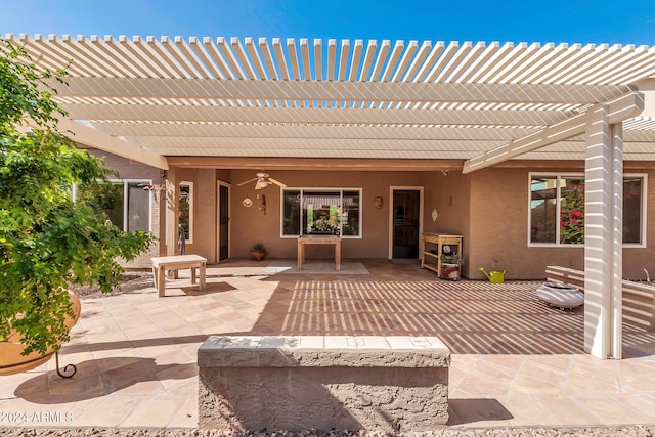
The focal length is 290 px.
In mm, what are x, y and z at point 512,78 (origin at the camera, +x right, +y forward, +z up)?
(1764, 2750, 1339)

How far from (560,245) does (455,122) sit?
467 centimetres

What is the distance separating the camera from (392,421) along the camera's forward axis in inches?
72.4

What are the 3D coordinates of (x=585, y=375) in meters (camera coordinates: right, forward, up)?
(2.28, 2.54, -1.38)

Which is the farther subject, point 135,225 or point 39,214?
point 135,225

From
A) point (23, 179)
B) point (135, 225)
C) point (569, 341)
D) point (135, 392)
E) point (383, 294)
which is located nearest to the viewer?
point (23, 179)

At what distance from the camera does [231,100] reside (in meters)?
3.39

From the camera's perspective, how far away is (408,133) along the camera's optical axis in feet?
14.3

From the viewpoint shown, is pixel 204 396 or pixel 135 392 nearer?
pixel 204 396

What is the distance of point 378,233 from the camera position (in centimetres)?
864

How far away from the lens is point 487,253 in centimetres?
621

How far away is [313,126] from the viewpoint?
4254 mm

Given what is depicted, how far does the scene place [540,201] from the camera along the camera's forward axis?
6.31m

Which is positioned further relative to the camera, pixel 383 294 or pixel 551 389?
pixel 383 294

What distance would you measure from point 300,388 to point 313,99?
8.25ft

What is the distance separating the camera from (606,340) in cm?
281

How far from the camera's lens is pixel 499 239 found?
6.22 m

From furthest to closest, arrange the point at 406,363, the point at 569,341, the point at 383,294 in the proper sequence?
1. the point at 383,294
2. the point at 569,341
3. the point at 406,363

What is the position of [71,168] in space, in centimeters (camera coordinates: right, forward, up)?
(-128, 143, 25)

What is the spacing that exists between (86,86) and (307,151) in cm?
339

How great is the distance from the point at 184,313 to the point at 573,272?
613 cm

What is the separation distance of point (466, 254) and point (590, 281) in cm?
337

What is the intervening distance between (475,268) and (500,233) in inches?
36.5
